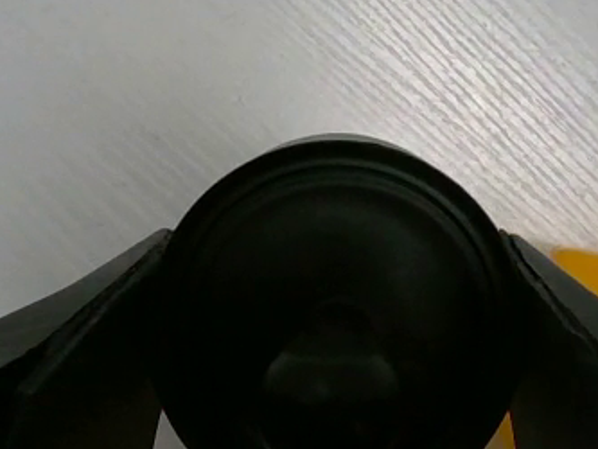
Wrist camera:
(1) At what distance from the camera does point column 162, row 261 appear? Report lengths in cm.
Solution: Around 12.1cm.
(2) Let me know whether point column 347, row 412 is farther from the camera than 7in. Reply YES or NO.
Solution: NO.
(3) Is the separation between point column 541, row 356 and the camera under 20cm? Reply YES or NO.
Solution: YES.
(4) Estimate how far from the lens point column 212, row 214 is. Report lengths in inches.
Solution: Around 4.6in.
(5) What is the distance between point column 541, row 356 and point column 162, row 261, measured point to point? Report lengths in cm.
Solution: Around 6.3cm.
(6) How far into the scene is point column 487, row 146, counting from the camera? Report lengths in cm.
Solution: Around 21.5cm.
